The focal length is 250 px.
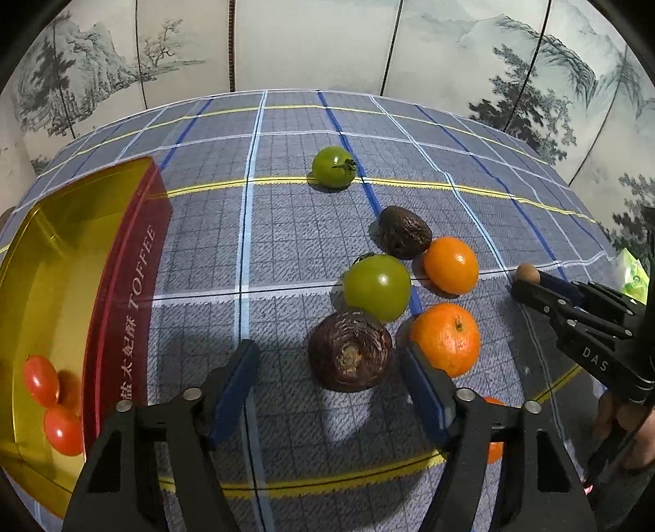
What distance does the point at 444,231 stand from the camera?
19.5 centimetres

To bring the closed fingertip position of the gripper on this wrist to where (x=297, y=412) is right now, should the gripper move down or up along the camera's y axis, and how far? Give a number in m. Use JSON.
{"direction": "down", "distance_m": 0.031}

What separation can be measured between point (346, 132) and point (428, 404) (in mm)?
307

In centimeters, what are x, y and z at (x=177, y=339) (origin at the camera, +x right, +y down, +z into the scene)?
(-8.6, 3.5, 12.1)

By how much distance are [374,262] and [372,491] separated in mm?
118

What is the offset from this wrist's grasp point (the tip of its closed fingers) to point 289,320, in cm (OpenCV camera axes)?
(-2.1, -1.1, 0.6)

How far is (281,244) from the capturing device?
0.167m

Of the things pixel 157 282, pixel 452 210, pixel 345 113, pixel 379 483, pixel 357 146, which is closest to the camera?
pixel 379 483

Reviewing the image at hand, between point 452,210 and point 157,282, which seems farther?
point 452,210

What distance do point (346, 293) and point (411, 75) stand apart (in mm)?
876

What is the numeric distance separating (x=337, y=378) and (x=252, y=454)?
0.058 m

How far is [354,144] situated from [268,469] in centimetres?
30.6

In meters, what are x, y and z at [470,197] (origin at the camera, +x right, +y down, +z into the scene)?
(0.156, -0.087, 0.234)

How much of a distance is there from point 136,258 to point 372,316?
134 mm

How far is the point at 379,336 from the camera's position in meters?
0.107

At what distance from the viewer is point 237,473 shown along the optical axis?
8.7cm

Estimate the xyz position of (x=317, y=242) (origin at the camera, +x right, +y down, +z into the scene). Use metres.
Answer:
(-0.007, -0.024, 0.171)

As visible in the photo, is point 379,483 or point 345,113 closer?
point 379,483

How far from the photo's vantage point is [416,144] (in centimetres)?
29.1

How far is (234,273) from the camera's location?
150 millimetres

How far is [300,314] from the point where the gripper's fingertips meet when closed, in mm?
23

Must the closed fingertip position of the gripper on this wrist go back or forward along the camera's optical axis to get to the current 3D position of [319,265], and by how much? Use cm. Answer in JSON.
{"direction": "forward", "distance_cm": 3.0}

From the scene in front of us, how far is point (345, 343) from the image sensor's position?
107 mm

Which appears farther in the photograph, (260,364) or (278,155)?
(278,155)

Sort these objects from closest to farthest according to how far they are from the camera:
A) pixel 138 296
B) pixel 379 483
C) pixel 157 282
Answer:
1. pixel 379 483
2. pixel 138 296
3. pixel 157 282

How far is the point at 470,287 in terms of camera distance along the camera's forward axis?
5.67 inches

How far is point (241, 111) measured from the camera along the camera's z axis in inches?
12.13
